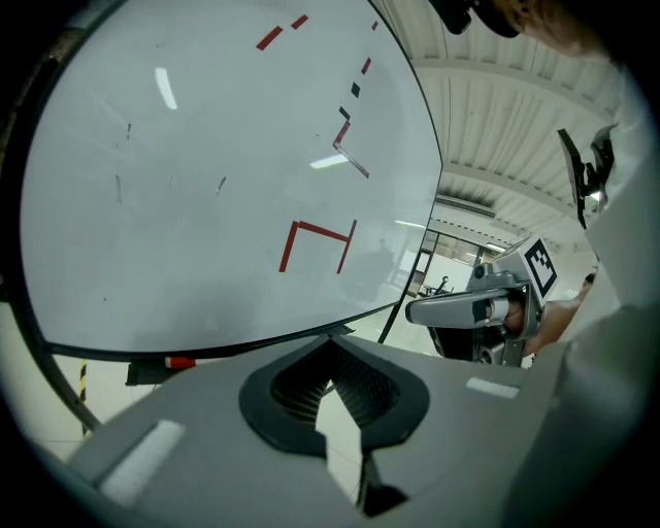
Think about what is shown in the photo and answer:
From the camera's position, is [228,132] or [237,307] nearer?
[228,132]

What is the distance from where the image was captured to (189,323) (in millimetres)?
156

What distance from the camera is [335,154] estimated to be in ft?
0.756

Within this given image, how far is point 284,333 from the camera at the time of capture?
0.286 meters

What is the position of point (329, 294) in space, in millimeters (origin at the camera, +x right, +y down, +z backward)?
(-1, 74, -349)

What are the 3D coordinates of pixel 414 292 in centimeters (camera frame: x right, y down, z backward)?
(302.3, 109.3, -515.6)

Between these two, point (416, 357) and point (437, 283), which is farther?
point (437, 283)

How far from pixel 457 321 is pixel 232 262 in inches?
10.17

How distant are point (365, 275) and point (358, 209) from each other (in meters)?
0.199

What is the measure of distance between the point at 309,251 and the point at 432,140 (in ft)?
2.597

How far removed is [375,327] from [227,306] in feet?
8.658

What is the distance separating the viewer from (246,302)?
212mm

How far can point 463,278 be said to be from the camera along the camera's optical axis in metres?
4.163

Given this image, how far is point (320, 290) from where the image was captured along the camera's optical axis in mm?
321

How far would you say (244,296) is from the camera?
0.678 feet

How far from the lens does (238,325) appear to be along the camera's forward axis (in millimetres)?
211

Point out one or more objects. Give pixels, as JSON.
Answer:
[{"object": "marker", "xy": [169, 363]}]

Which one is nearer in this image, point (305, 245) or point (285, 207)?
point (285, 207)
